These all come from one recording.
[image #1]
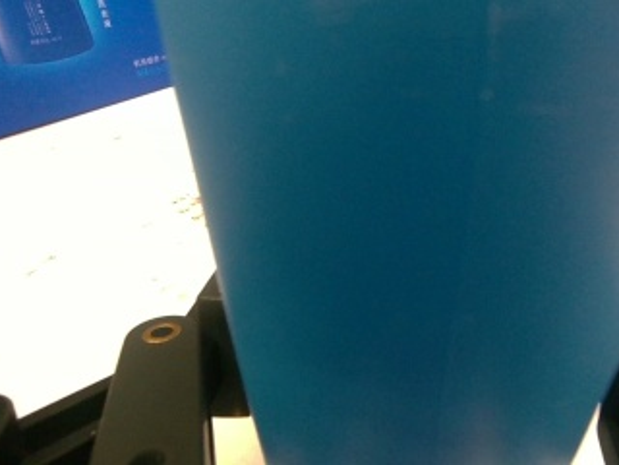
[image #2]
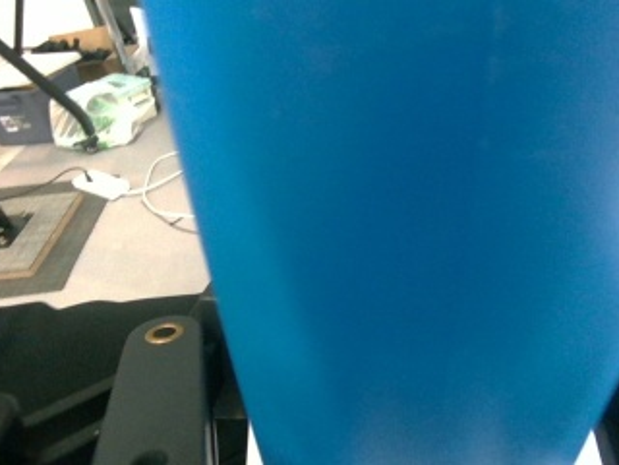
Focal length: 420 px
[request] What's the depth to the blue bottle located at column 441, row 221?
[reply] 4.4 cm.
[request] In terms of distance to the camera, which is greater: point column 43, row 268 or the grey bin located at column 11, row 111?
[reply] The grey bin located at column 11, row 111.
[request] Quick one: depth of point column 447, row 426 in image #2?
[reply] 5.9 cm.
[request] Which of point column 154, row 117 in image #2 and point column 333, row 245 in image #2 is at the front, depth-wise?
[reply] Point column 333, row 245 in image #2.
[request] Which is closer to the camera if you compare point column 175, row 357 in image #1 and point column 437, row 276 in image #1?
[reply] Point column 437, row 276 in image #1.
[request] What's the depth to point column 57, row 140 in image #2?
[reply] 219.6 cm.
